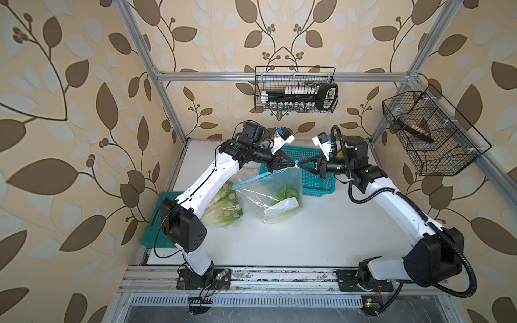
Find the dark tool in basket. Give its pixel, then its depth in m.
(423, 137), 0.764 m
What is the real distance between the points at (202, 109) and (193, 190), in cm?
74.2
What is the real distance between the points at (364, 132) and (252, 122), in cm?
89.5
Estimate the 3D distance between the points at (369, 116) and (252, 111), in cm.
66.3
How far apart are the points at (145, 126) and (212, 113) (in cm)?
34.4
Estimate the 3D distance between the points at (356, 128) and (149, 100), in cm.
112.8
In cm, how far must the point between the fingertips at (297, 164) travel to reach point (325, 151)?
11.1
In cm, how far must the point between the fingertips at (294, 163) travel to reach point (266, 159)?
11.9
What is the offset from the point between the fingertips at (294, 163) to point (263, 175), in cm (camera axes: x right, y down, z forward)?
-11.1, 4.4, 3.3
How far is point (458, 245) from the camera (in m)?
0.417
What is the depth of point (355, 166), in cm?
61.0
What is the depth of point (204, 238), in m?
0.514
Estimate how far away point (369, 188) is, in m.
0.549
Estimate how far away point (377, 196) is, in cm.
53.1
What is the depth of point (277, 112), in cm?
111.3
